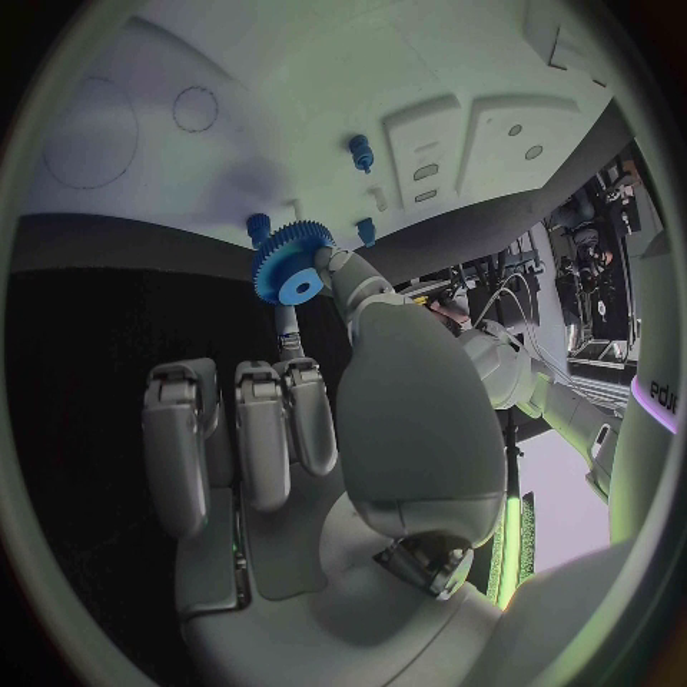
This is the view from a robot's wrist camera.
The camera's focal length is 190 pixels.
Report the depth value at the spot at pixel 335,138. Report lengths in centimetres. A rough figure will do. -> 10 centimetres, roughly.
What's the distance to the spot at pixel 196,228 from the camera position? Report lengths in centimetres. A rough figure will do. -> Roughly 13 centimetres.
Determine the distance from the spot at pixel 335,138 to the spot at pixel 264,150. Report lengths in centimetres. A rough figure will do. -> Just about 5 centimetres.
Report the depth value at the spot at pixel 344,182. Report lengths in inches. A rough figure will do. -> Maybe 6 inches.
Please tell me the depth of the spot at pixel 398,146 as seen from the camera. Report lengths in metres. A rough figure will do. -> Estimated at 0.10 metres.
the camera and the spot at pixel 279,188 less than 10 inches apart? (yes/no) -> Yes.
